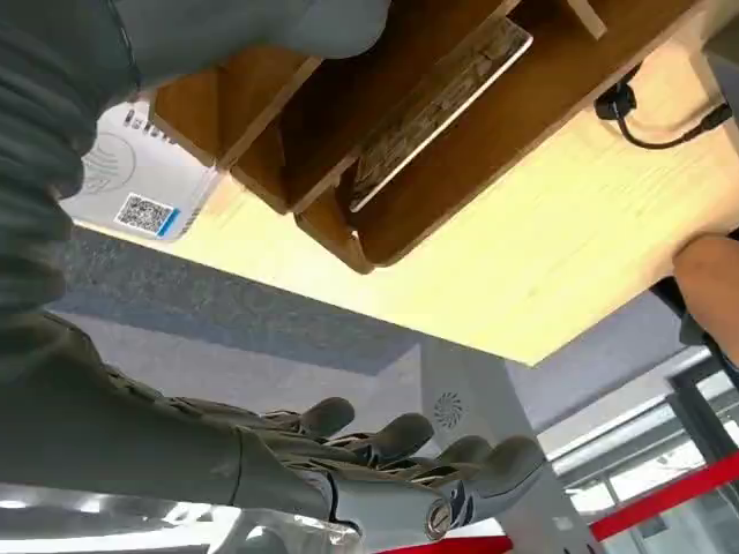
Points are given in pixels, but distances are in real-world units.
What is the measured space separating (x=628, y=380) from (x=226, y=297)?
2.729 m

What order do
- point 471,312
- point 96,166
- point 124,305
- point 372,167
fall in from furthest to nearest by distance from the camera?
point 124,305
point 471,312
point 96,166
point 372,167

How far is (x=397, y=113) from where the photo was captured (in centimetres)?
14.1

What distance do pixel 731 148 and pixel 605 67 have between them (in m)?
0.345

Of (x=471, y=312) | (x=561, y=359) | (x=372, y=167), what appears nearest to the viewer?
(x=372, y=167)

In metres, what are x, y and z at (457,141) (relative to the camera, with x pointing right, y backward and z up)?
(0.028, -0.158, 0.043)

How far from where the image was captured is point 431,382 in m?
1.384

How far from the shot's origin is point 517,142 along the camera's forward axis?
0.140 metres

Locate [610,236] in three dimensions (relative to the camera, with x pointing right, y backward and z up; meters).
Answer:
(0.217, -0.435, 0.037)

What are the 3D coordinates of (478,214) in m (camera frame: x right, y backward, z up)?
(0.081, -0.366, 0.047)

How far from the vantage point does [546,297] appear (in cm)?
49.2

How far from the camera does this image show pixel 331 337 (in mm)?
1919

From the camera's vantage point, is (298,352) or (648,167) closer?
(648,167)

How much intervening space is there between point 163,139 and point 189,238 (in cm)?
9.4

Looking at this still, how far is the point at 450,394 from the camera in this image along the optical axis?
1326 mm

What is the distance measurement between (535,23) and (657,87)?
8.47 inches

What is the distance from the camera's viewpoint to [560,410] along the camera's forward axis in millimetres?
3273

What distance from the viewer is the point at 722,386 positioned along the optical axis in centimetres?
322.7

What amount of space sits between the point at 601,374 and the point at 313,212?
10.410 ft

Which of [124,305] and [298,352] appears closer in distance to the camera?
[124,305]

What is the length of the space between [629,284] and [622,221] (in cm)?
12.6

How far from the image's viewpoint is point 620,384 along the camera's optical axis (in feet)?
10.453

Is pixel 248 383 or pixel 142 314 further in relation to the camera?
pixel 248 383
